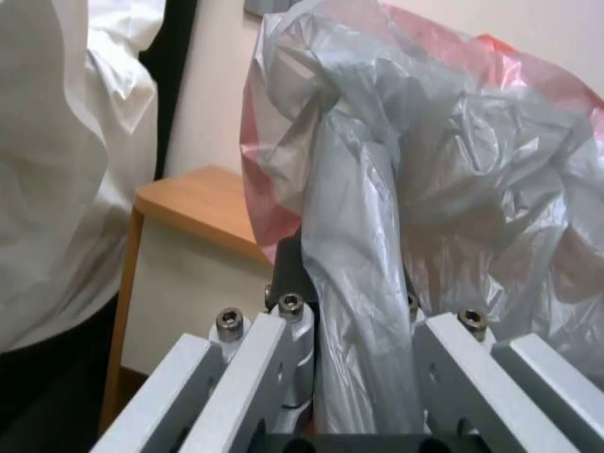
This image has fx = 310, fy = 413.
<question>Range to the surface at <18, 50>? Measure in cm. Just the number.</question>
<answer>14.2</answer>
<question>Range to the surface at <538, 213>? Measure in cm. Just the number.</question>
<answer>12.8</answer>
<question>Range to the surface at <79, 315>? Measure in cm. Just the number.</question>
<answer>37.6</answer>
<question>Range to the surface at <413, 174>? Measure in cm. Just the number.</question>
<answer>13.0</answer>
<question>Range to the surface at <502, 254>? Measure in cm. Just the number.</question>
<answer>13.5</answer>
